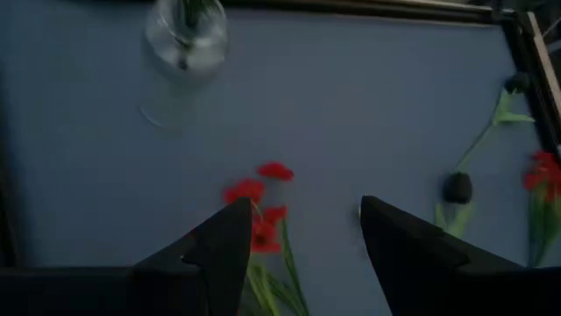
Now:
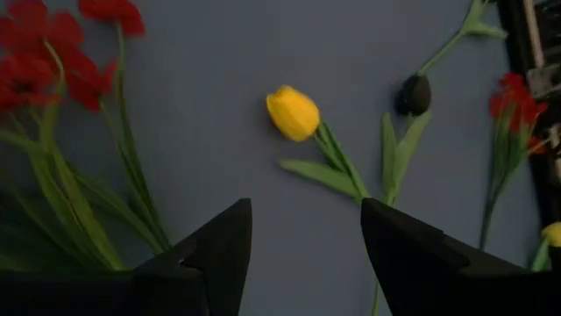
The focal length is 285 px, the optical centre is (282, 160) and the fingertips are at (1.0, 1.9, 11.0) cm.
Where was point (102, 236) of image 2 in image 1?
out of view
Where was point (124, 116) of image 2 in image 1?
[286, 238]
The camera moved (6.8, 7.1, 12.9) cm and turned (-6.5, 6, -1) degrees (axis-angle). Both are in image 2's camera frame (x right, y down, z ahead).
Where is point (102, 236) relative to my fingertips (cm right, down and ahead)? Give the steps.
Match in image 1: out of view, so can't triangulate
Depth: about 16.2 cm
Right of the camera: about -10.4 cm
Down from the camera: about 4.4 cm
Offset = (right, down, depth) - fingertips = (-10.4, 4.4, 16.2) - (1.0, 1.9, 11.0) = (-11.4, 2.5, 5.2) cm
Between the fingers? no
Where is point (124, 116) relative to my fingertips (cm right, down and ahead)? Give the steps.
Match in image 1: (286, 238)
Lens distortion: small
Corrected for the turn = (286, 238) rotated by (6.5, -6, 1) degrees = (255, 204)
Parallax in x = 255 - 124 = 131 px
Pixels from centre = 255 - 282 = -27 px
Depth = (focal length * move right - pixels from centre * move ahead) / parallax = (285 * 6.8 - (-27) * 12.9) / 131 = (1938 - (-348.3)) / 131 = 2286.3 / 131 = 17.5 cm
Right of the camera = (x - centre x) * depth / focal length = (124 - 282) * 17.5 / 285 = -9.7 cm
Down from the camera = (y - centre y) * depth / focal length = (116 - 160) * 17.5 / 285 = -2.7 cm
Offset = (right, down, depth) - fingertips = (-9.7, -2.7, 17.5) - (1.0, 1.9, 11.0) = (-10.7, -4.6, 6.5) cm
Between the fingers? no
